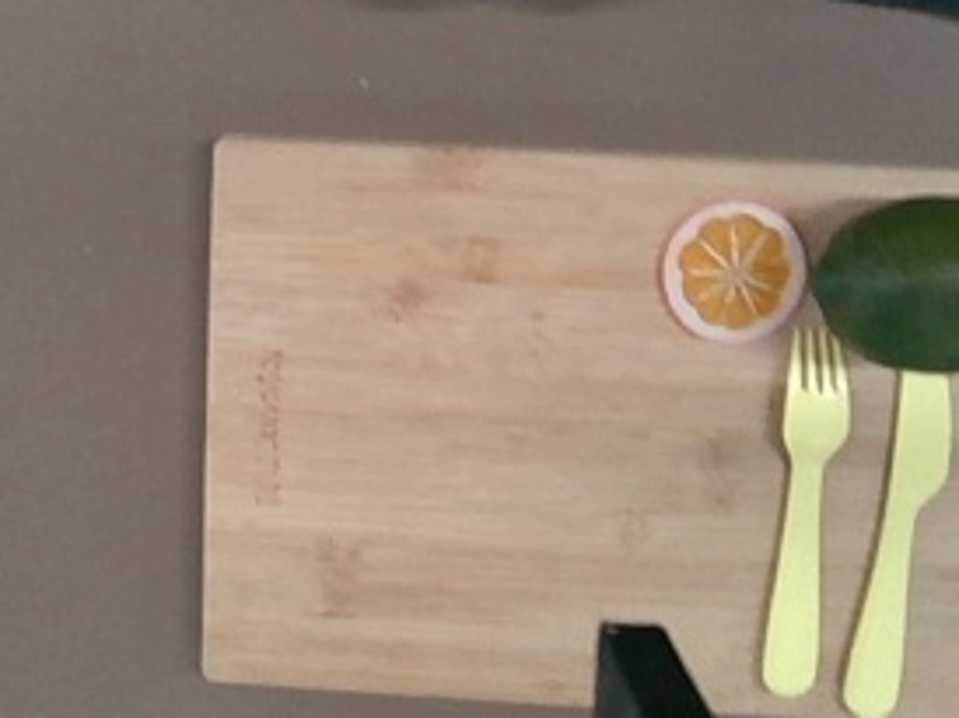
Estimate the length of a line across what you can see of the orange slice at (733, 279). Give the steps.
Real size: about 5.7 cm
Opposite edges: (733, 201), (733, 341)
Size in the image = 341 - 201 = 140 px
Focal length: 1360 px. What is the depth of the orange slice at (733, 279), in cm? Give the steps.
Distance = focal length * real size / size in the image = 1360 * 5.7 / 140 = 55.4 cm
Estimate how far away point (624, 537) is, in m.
0.57
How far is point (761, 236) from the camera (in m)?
0.54
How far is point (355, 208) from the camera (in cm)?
55.3
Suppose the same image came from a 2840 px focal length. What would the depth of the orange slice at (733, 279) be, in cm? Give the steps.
Distance = focal length * real size / size in the image = 2840 * 5.7 / 140 = 115.6 cm
